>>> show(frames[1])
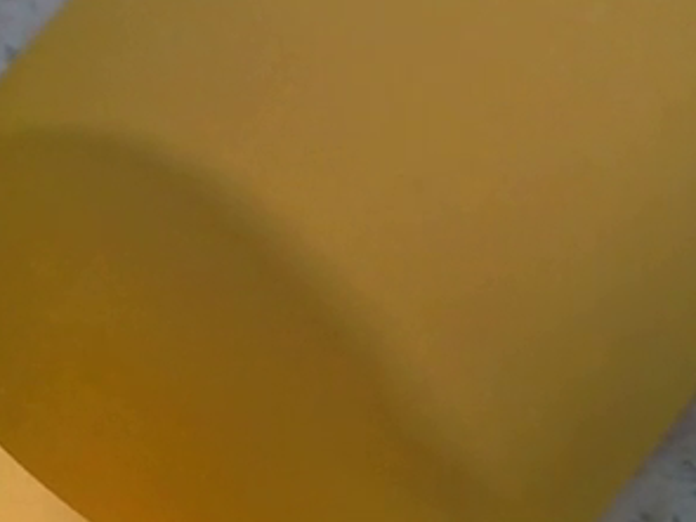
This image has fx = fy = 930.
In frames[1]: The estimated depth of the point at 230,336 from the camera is 12.3 cm.
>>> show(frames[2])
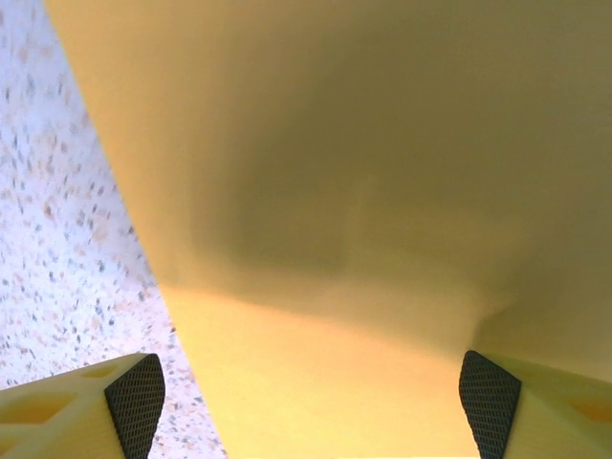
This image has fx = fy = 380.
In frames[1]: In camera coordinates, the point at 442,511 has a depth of 11.5 cm.
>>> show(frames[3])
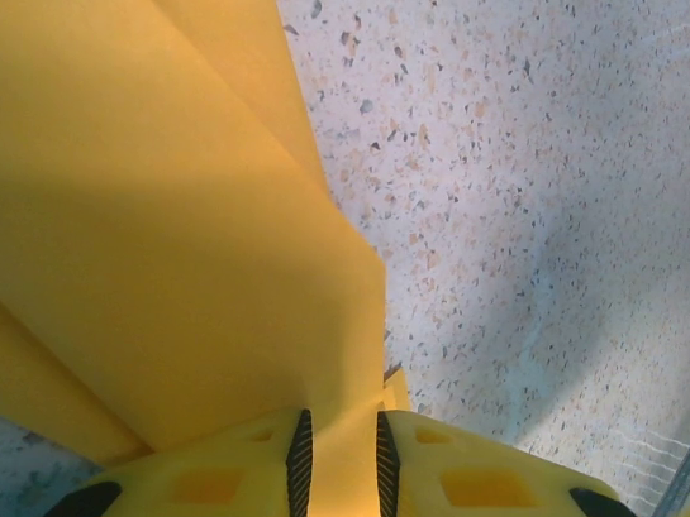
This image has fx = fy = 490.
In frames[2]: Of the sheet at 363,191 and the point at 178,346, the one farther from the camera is the point at 178,346.
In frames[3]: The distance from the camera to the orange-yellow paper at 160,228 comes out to 6.8 cm.
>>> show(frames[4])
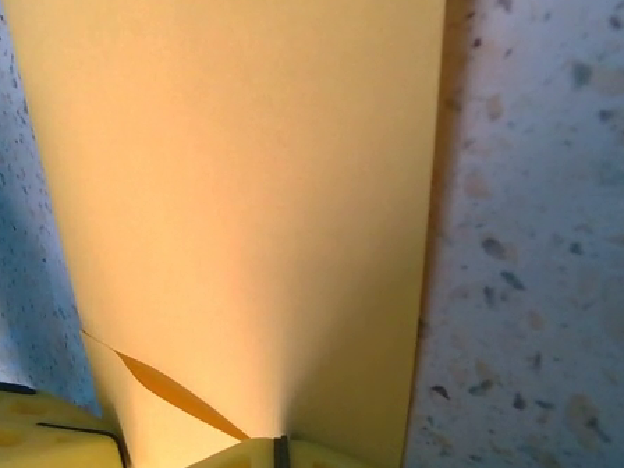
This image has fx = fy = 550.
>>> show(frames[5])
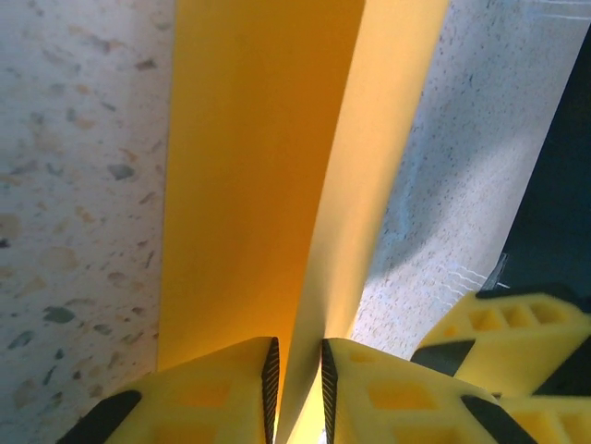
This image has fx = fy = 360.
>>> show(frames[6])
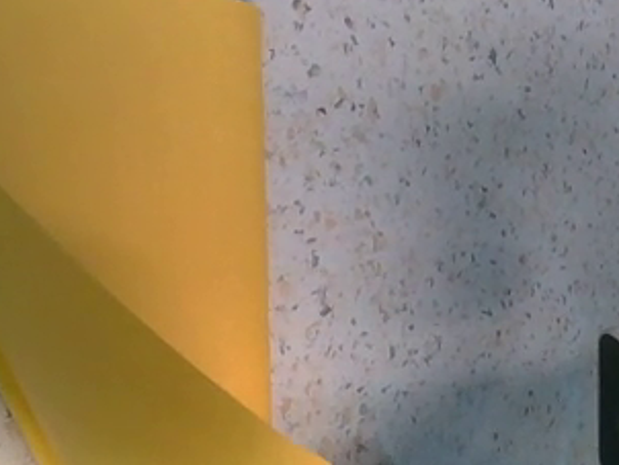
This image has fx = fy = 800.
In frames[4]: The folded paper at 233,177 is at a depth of 8.3 cm.
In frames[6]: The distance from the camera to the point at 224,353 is 15.1 cm.
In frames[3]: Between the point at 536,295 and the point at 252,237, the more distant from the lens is the point at 536,295.
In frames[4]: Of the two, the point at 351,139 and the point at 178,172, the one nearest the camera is the point at 351,139.
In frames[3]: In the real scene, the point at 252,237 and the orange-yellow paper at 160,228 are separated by 1.6 cm, point to point.
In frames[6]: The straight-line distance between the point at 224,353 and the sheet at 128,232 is 3.1 cm.
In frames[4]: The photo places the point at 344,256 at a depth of 7.2 cm.
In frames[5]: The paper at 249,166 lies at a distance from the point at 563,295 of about 14.4 cm.
